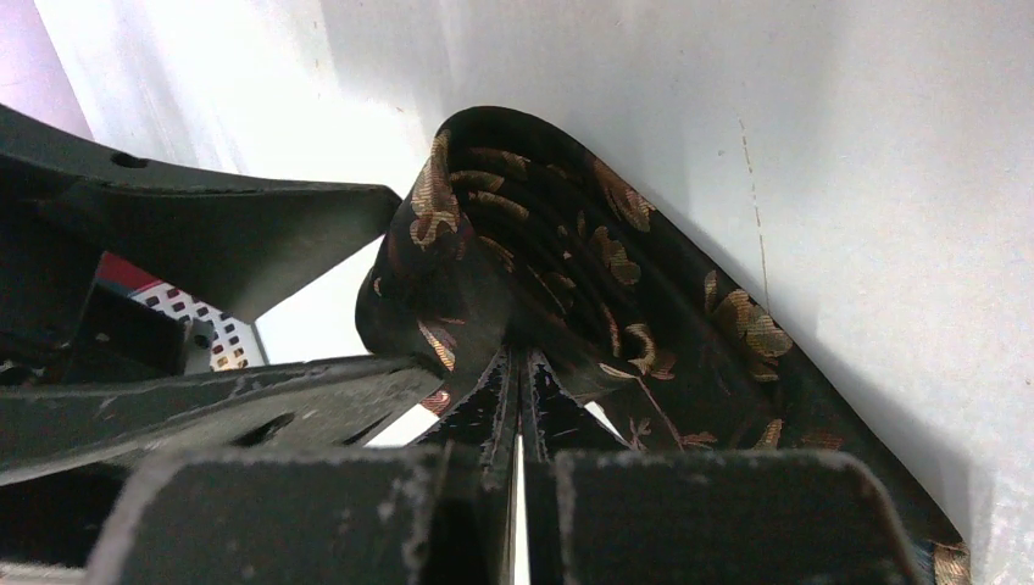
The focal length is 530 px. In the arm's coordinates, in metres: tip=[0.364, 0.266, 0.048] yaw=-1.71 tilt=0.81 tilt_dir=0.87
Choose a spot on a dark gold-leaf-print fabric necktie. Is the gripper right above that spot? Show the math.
Dark gold-leaf-print fabric necktie: pixel (533, 256)
Spot straight below the gripper: (570, 322)
Gap right in the image ≈ -0.015 m
Gap up in the image ≈ 0.018 m
Image right, in the arm's axes = (cos(yaw), sin(yaw)) = (cos(-1.71), sin(-1.71)) = (-0.139, -0.990)
Image up, in the arm's axes = (-sin(yaw), cos(yaw)) = (0.990, -0.139)
Move = gap right × image right + gap up × image up = -0.015 × (-0.139, -0.990) + 0.018 × (0.990, -0.139) = (0.020, 0.012) m
New position = tip + move = (0.364, 0.266) + (0.020, 0.012) = (0.384, 0.278) m
Distance to move = √(0.020² + 0.012²) = 0.023 m
Lined up (within 0.02 m)? 0.023 ≥ 0.02, so no
